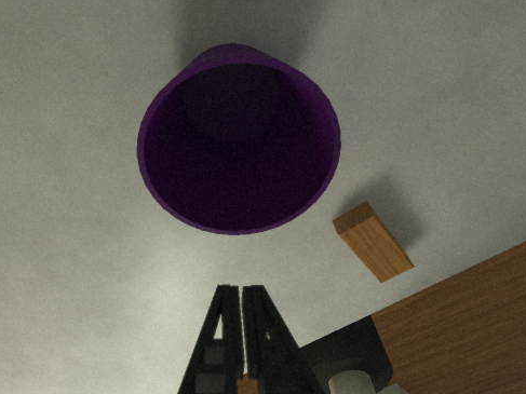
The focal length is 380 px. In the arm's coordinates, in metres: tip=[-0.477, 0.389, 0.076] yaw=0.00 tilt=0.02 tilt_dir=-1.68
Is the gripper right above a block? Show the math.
Block: pixel (373, 242)
Spot straight below the gripper: (223, 97)
Error right in the image ≈ 0.114 m
Error up in the image ≈ -0.105 m
Image right, in the arm's axes = (cos(yaw), sin(yaw)) = (cos(0.00), sin(0.00)) = (1.000, 0.000)
Image up, in the arm's axes = (-sin(yaw), cos(yaw)) = (0.000, 1.000)
Move = error right × image right + error up × image up = 0.114 × (1.000, 0.000) + (-0.105) × (0.000, 1.000) = (0.114, -0.105) m
New position = tip + move = (-0.477, 0.389) + (0.114, -0.105) = (-0.363, 0.284) m
Distance to move = √(0.114² + (-0.105)²) = 0.155 m
Lined up (within 0.02 m)? 0.155 ≥ 0.02, so no
